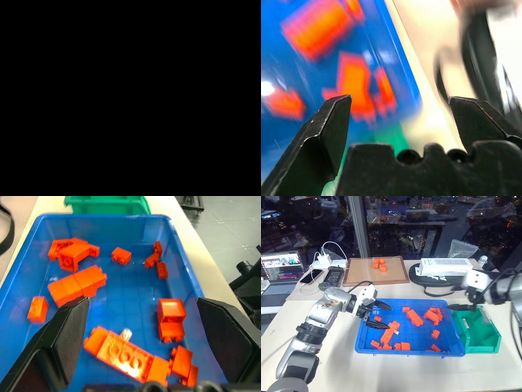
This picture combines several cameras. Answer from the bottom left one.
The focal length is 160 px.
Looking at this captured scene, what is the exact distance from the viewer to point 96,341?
0.599 ft

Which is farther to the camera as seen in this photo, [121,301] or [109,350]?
[121,301]

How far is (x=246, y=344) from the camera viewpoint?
0.197ft

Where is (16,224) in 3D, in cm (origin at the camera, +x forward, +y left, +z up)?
(34.0, 24.6, 15.1)

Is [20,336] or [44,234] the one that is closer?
[20,336]

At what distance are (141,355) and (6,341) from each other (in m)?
0.141

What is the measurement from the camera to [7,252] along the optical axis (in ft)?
0.924

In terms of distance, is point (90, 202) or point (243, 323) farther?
point (90, 202)

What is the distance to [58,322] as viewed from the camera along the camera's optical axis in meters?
0.068

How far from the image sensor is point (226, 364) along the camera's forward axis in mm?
71

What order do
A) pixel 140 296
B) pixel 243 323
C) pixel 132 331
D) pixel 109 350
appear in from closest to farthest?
pixel 243 323 < pixel 109 350 < pixel 132 331 < pixel 140 296

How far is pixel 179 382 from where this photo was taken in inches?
6.72

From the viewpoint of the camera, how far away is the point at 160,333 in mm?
204

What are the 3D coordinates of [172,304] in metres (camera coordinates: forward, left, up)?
(0.205, -0.052, -0.013)

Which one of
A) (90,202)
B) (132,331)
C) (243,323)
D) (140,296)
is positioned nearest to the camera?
(243,323)

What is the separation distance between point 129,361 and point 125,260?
16.6 centimetres

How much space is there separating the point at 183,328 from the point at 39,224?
26.6 centimetres

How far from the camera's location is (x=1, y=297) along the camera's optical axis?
6.49 inches

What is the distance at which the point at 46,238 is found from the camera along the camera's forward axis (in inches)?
10.56

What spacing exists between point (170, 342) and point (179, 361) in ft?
0.099

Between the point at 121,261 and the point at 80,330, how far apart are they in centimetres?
20.9

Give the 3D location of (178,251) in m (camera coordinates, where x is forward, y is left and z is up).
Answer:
(0.230, -0.068, 0.063)

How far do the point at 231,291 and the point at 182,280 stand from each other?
0.392 ft
